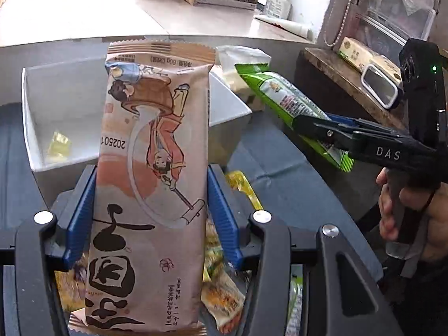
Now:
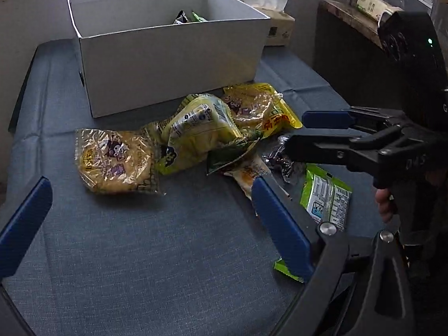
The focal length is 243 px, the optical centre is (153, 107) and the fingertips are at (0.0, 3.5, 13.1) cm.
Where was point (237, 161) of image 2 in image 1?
[203, 281]
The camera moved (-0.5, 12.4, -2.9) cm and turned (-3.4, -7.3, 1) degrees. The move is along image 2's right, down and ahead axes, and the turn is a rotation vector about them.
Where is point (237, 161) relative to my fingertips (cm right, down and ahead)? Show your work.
Same point in image 1: (203, 281)
Lens distortion: too large to triangulate
Depth by eye ≈ 25.7 cm
Right of the camera ≈ 9.4 cm
Down from the camera ≈ 6.0 cm
Offset = (right, down, depth) − fingertips = (9.4, 6.0, 25.7) − (0.0, 3.5, 13.1) = (9.4, 2.5, 12.6) cm
Between the fingers? no
